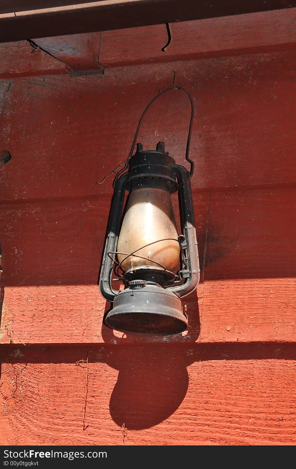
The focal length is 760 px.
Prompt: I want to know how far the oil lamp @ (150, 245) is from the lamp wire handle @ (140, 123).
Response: 261 millimeters

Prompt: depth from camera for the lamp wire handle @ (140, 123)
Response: 1194 millimeters

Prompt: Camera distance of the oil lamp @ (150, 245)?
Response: 1015 millimeters

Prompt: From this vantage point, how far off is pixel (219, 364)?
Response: 1108 millimeters

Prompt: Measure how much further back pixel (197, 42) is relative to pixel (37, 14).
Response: 202 millimeters

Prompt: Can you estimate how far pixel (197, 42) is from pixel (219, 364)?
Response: 513 millimeters

